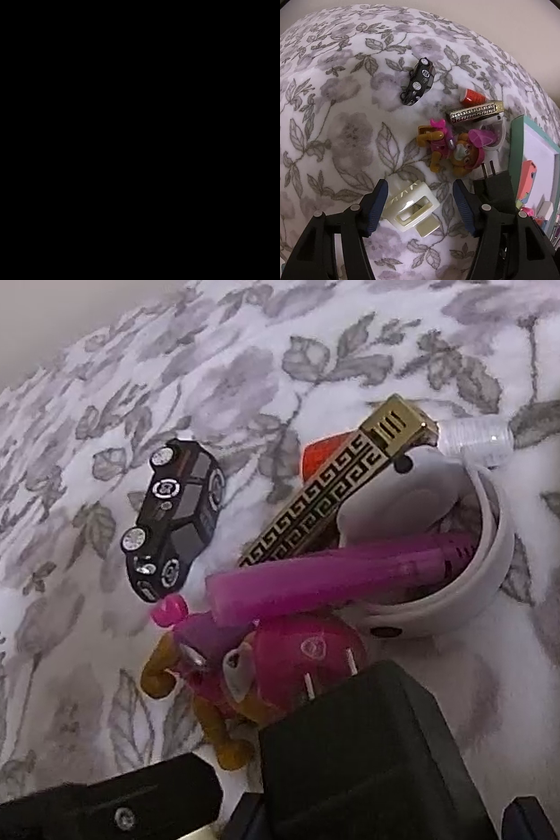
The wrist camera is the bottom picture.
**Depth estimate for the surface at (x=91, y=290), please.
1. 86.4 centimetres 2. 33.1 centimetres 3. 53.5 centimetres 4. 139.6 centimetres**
3

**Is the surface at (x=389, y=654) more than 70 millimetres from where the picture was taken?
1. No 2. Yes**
2

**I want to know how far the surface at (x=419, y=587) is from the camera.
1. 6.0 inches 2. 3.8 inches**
1

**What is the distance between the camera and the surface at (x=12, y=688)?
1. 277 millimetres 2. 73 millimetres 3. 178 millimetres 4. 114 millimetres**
1

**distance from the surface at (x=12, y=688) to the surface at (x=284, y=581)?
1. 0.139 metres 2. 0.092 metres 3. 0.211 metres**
3

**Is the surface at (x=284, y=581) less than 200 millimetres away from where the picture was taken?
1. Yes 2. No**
1

